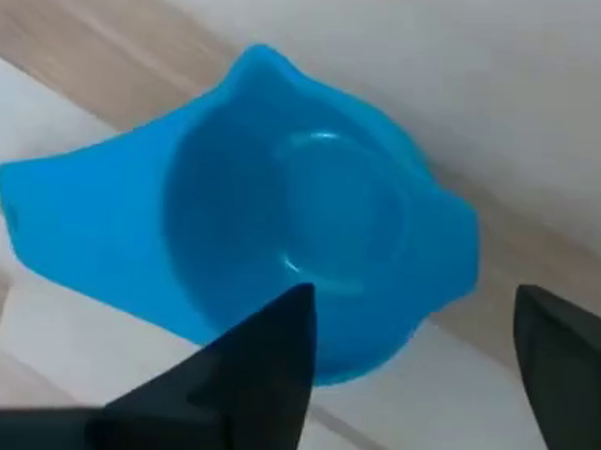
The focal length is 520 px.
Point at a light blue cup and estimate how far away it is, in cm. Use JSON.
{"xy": [268, 192], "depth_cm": 11.0}
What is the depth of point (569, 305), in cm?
9.3
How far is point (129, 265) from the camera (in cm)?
10.5
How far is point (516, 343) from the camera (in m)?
0.103
